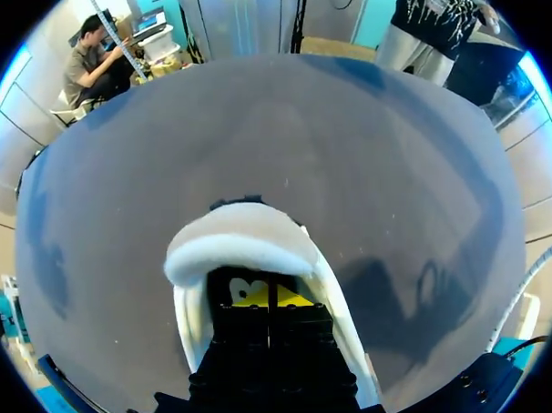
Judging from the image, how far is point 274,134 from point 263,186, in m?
0.061 m.
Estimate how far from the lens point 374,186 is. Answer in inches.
7.3 in.
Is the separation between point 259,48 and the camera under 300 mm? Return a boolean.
False
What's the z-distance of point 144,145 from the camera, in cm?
19.3 cm.
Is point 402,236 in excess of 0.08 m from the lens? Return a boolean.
True
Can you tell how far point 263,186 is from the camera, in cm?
18.1 cm.
